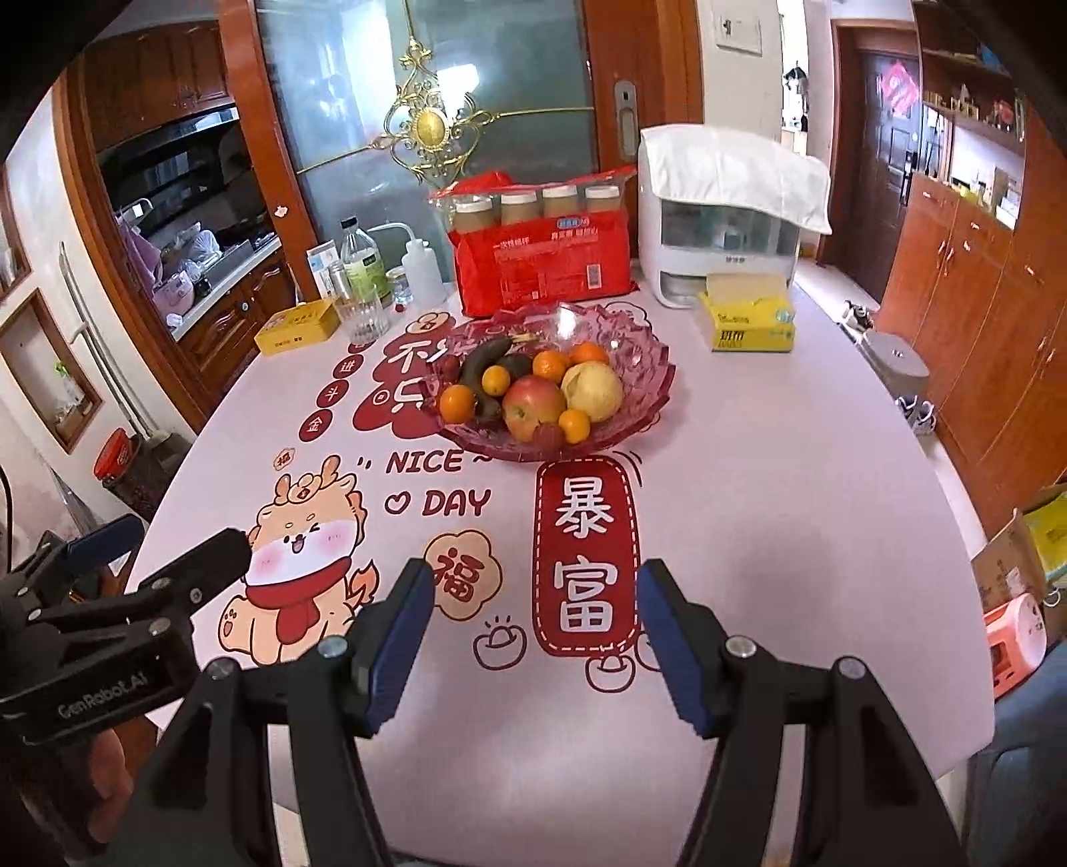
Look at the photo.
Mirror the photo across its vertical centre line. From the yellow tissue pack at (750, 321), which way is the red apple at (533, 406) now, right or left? right
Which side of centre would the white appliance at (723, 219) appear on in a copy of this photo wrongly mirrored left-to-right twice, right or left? right
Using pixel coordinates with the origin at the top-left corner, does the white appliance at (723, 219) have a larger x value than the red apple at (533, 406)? yes
